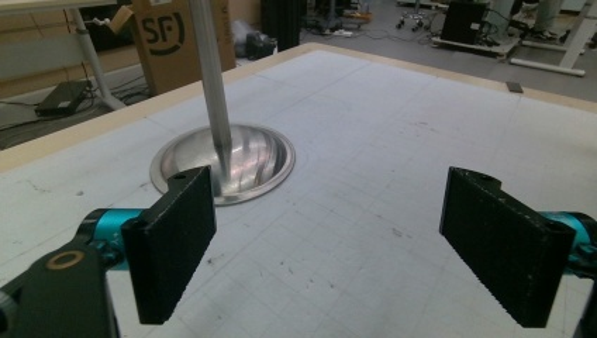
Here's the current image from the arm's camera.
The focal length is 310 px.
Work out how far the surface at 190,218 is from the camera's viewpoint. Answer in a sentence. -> The z-distance from the camera to the surface at 190,218 is 0.089 m.
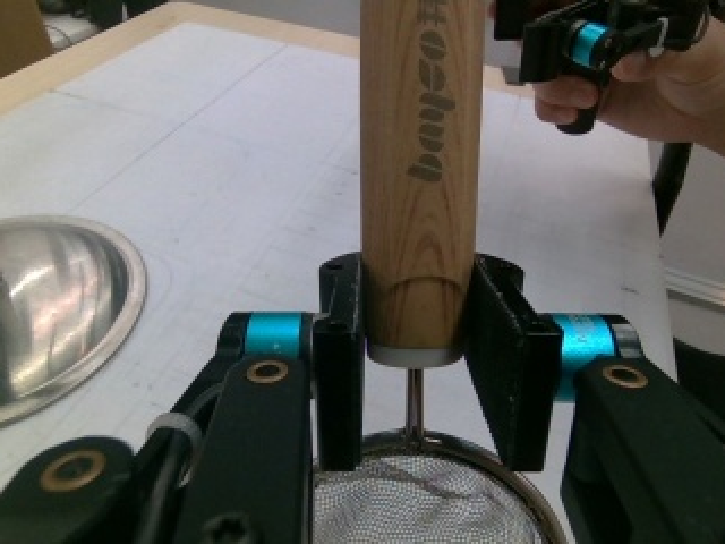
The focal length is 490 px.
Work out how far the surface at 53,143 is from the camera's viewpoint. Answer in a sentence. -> The z-distance from the camera to the surface at 53,143 is 0.372 m.
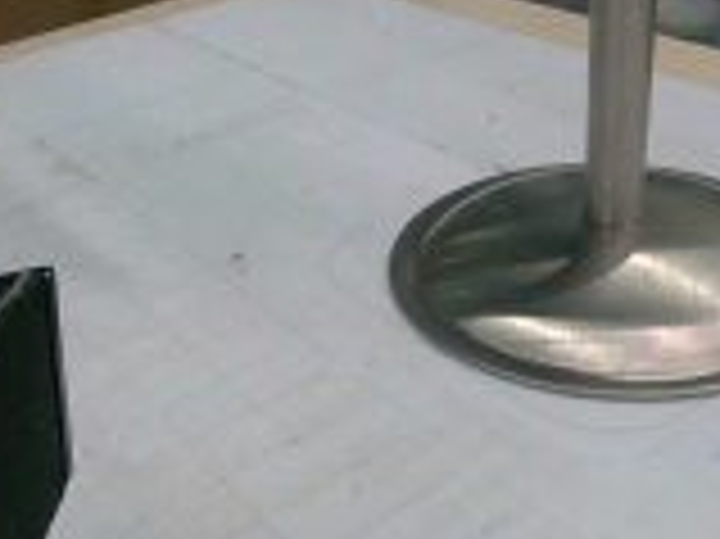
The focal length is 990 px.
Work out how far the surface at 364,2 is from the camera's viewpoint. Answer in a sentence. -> The z-distance from the camera to the surface at 364,2 is 0.629 m.
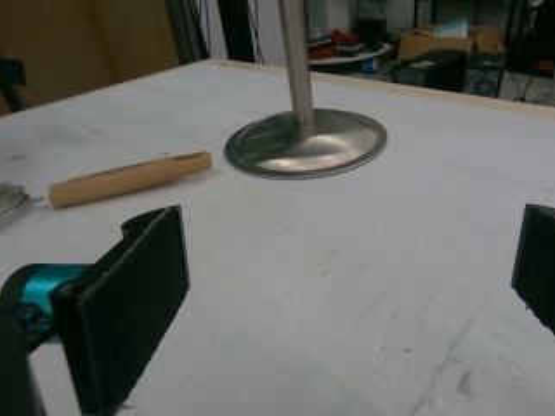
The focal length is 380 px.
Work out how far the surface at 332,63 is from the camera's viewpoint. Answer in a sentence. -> The z-distance from the camera to the surface at 332,63 is 2.882 m.
